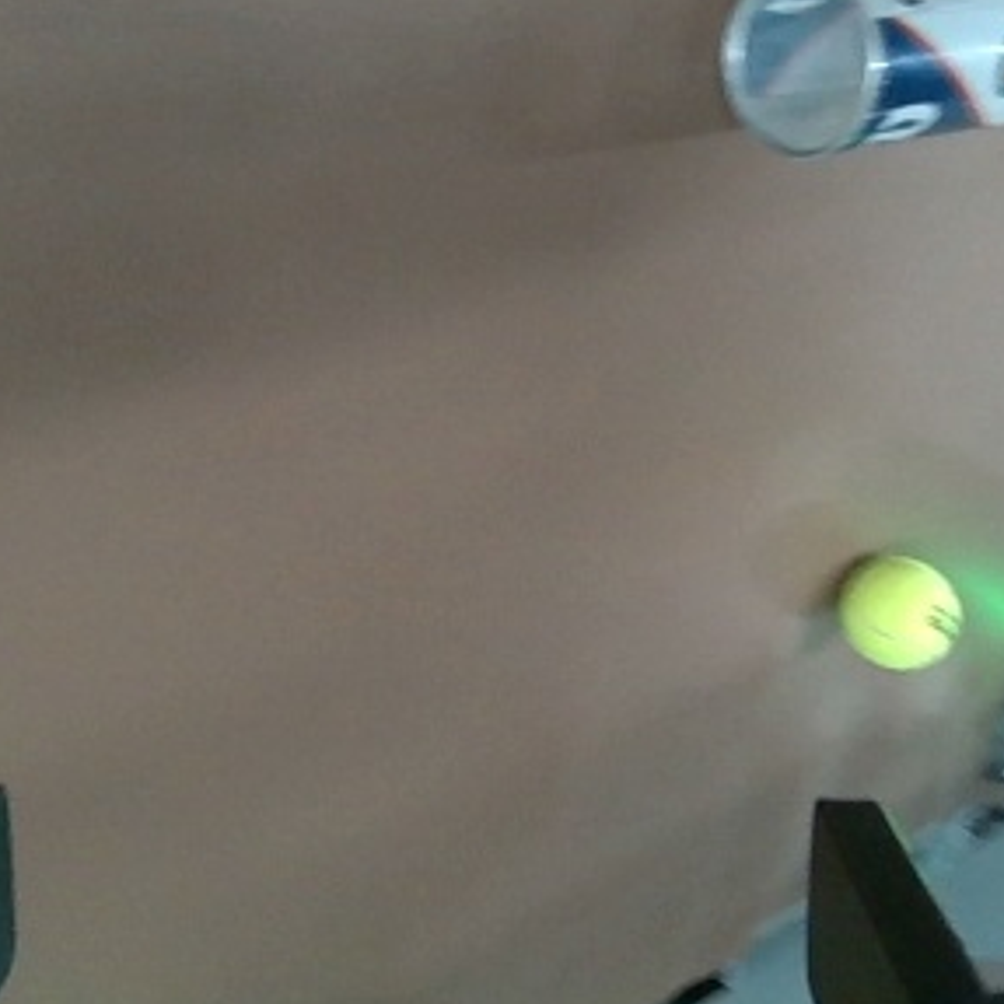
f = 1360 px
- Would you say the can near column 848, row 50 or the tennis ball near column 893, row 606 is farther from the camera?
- The tennis ball.
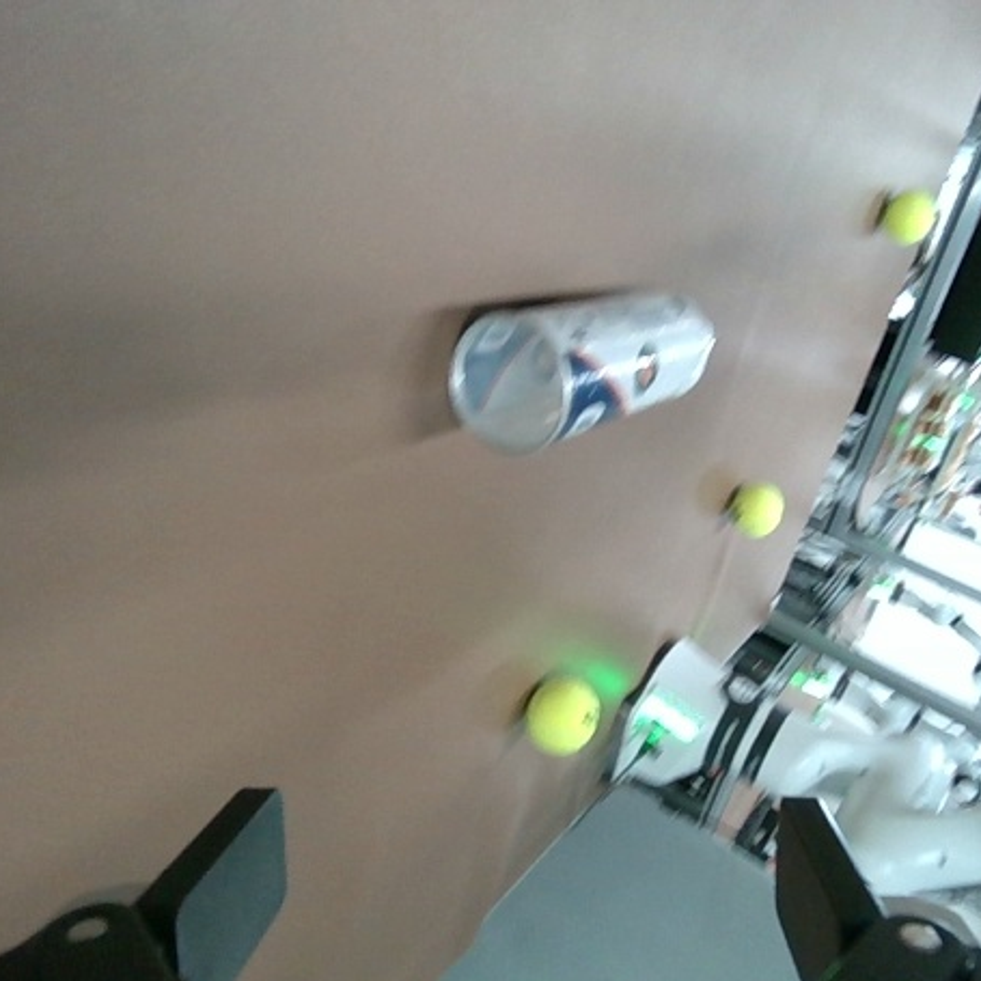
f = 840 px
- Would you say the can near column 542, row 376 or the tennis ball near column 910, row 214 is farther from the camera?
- The tennis ball.
